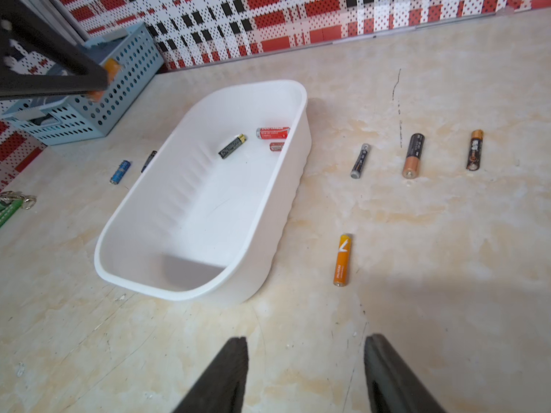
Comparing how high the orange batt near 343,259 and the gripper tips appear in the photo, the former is higher.
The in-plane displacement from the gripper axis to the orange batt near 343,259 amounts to 3.5 cm to the right and 4.0 cm down.
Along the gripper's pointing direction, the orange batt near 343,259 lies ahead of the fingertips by 11.5 cm.
